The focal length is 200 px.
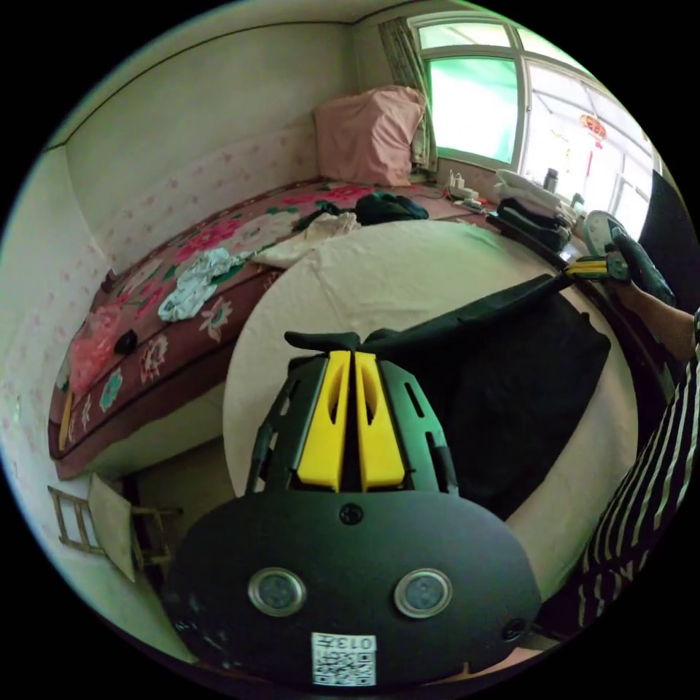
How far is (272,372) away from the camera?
0.331 m

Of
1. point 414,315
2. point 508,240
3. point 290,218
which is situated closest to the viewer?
point 414,315

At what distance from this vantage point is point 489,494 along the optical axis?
18.5 cm

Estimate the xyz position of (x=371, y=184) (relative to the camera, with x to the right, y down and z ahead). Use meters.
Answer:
(0.145, -1.280, 1.225)

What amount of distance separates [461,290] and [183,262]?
1372 mm

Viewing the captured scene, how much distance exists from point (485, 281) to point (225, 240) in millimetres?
1257

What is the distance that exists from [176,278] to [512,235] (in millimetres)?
1520

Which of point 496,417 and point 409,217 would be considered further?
point 409,217

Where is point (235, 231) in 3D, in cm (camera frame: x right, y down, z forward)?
(-71.1, -74.6, 98.6)

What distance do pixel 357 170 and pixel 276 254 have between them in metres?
1.298

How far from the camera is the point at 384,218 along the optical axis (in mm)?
657

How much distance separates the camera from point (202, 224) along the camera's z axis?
139.0 cm

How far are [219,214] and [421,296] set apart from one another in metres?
2.168

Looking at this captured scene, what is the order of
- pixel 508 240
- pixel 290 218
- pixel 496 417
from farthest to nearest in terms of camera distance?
pixel 290 218
pixel 508 240
pixel 496 417

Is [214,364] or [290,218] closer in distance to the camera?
[214,364]

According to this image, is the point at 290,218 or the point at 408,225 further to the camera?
the point at 290,218

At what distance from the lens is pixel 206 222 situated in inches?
54.50

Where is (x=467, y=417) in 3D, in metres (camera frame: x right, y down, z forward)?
(0.159, 0.086, 0.249)

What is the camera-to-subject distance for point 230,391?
0.314 metres

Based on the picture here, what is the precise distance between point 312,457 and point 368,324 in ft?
1.046

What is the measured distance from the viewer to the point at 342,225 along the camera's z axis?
0.633 meters

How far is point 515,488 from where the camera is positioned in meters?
0.183

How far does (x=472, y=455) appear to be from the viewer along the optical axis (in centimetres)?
22.1
